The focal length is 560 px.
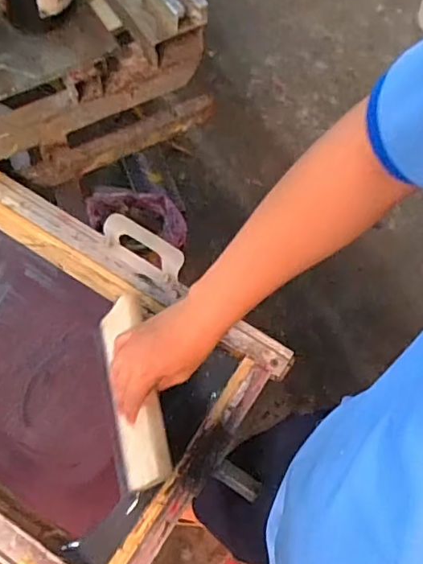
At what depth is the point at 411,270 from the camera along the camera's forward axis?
4.817 ft

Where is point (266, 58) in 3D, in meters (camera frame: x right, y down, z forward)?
(0.171, -0.709, 1.878)

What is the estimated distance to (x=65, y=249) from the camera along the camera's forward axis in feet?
2.475

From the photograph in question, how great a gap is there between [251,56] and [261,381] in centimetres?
144.1

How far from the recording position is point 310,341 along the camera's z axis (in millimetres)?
1488

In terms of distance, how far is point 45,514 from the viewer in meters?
0.615

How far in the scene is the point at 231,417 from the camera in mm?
670

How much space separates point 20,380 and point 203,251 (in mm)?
970

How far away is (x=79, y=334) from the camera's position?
720mm

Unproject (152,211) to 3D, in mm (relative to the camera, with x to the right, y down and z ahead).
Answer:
(-144, -166, 1352)

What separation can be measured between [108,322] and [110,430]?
0.137 metres

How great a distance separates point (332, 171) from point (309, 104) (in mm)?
1540

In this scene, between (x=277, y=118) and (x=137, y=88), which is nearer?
(x=137, y=88)

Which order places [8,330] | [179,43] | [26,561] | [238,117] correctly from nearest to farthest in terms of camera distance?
[26,561], [8,330], [179,43], [238,117]

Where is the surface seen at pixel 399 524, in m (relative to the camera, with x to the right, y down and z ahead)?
(0.094, 0.122, 0.274)

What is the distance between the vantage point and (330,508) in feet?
1.086

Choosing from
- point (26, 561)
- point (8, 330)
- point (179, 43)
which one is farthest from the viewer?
point (179, 43)

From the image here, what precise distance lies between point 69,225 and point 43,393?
8.91 inches

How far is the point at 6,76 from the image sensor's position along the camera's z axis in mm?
745

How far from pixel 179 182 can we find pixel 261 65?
19.96 inches

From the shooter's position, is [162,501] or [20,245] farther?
[20,245]

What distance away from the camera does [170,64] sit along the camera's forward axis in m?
0.821

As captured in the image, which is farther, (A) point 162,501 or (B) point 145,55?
(B) point 145,55
